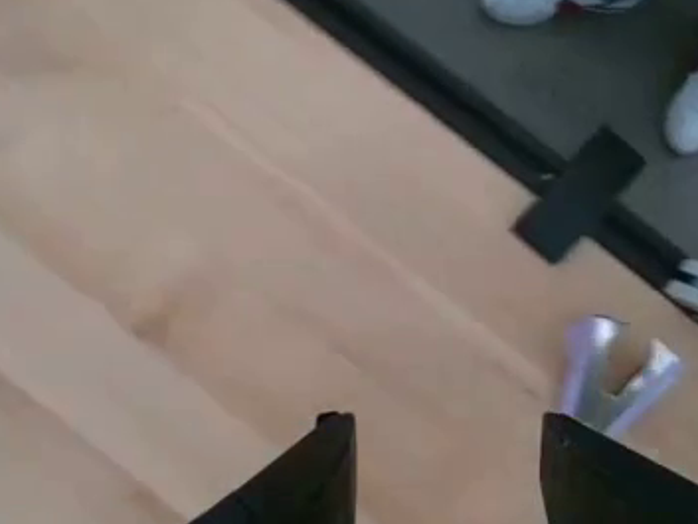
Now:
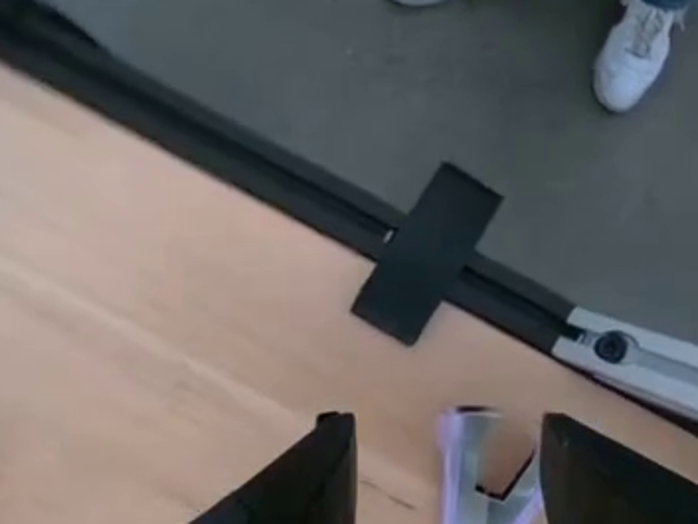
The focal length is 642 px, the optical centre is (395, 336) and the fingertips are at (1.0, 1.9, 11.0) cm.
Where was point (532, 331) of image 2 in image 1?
[651, 270]
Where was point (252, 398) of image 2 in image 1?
[420, 285]
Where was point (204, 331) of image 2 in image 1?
[392, 226]
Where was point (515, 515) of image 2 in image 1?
[622, 410]
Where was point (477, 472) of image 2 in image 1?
[597, 371]
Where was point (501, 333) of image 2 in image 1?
[626, 268]
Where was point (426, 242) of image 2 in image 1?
[579, 187]
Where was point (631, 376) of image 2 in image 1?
out of view
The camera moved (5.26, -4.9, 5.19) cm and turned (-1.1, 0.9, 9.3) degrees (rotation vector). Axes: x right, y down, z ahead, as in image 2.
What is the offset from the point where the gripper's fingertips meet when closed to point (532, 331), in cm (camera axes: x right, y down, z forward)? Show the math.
Match in image 1: (651, 270)
Lens distortion: small
With the camera's turn undone = (651, 270) rotated by (1.1, -0.9, -9.3) degrees = (625, 218)
Shift in y = 218 − 331 = -113 px
Pixels from centre = 218 − 336 = -118 px
Depth = (focal length × move down − pixels from centre × move ahead) ÷ shift = (642 × (-4.9) − (-118) × 5.19) ÷ (-113) = (-3145.8 − (-612.42)) ÷ (-113) = -2533.38 ÷ (-113) = 22.4 cm
Right of the camera = (x − centre x) × depth ÷ focal length = (532 − 395) × 22.4 ÷ 642 = 4.8 cm
Down from the camera = (y − centre y) × depth ÷ focal length = (331 − 336) × 22.4 ÷ 642 = -0.2 cm
From the fingertips = (right, down, depth) − fingertips = (4.8, -0.2, 22.4) − (1.0, 1.9, 11.0) = (3.8, -2.1, 11.4) cm
Between the fingers? no
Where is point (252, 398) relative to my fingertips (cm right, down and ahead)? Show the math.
Match in image 1: (420, 285)
Lens distortion: small
With the camera's turn undone = (420, 285) rotated by (1.1, -0.9, -9.3) degrees = (400, 270)
Shift in x = 400 − 252 = 148 px
Pixels from centre = 400 − 395 = 5 px
Depth = (focal length × move right − pixels from centre × move ahead) ÷ shift = (642 × 5.26 − 5 × 5.19) ÷ 148 = (3376.92 − 25.95) ÷ 148 = 3350.97 ÷ 148 = 22.6 cm
Right of the camera = (x − centre x) × depth ÷ focal length = (252 − 395) × 22.6 ÷ 642 = -5.0 cm
Down from the camera = (y − centre y) × depth ÷ focal length = (398 − 336) × 22.6 ÷ 642 = 2.2 cm
From the fingertips = (right, down, depth) − fingertips = (-5.0, 2.2, 22.6) − (1.0, 1.9, 11.0) = (-6.0, 0.3, 11.6) cm
Between the fingers? no
